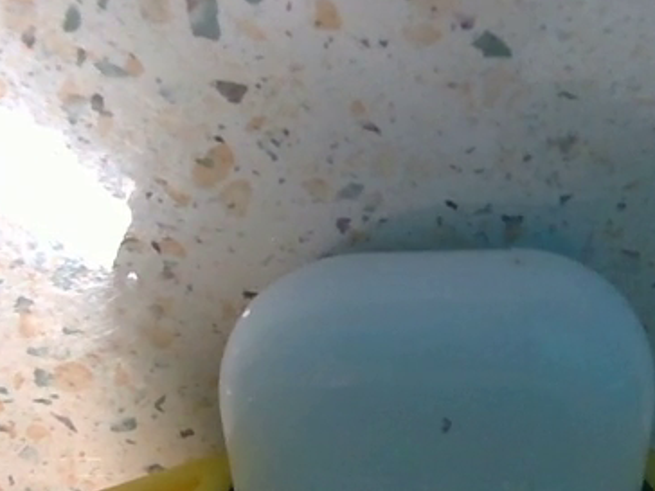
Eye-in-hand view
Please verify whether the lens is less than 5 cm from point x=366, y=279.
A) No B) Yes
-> A)
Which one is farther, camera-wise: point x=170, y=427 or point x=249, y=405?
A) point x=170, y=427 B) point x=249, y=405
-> A)
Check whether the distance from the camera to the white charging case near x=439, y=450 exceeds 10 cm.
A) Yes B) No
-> B)
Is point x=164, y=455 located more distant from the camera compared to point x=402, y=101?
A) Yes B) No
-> A)
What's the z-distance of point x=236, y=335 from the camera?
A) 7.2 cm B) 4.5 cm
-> A)
